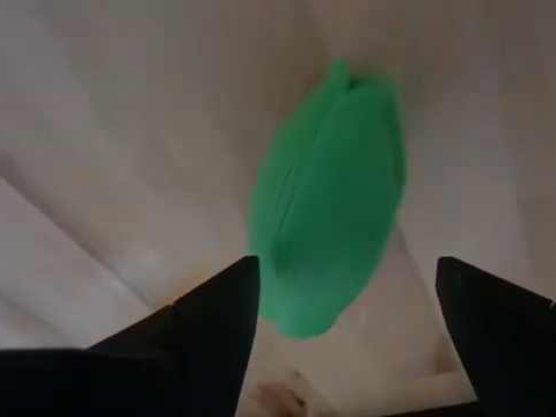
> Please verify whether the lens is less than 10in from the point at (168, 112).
yes
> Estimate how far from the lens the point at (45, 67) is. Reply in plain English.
The point at (45, 67) has a depth from the camera of 5.1in.
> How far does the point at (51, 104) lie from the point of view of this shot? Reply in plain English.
The image puts the point at (51, 104) at a depth of 5.5in.
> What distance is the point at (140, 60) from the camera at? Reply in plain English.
Relative to the camera, the point at (140, 60) sits at a depth of 4.9in.
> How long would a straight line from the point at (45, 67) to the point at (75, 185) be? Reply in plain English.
Measured in 3D, the distance from the point at (45, 67) to the point at (75, 185) is 1.9in.
